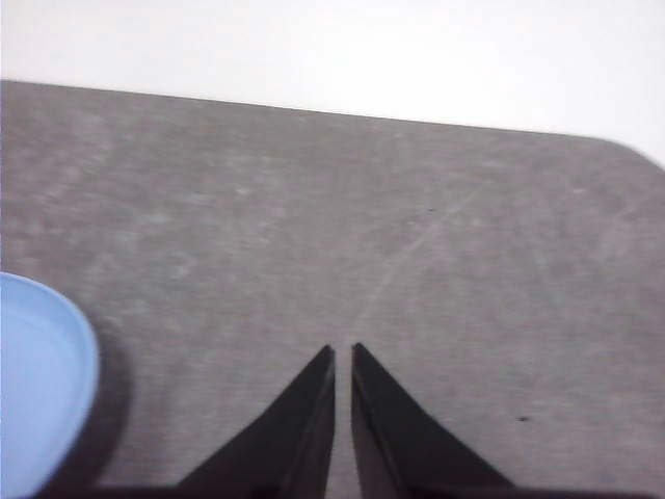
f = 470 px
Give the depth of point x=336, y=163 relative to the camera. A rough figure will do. 0.53 m
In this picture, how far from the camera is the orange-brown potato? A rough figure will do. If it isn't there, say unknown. unknown
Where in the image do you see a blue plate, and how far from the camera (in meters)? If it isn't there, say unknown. x=36, y=379, 0.24 m
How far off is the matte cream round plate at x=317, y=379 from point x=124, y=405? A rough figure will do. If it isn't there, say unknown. unknown
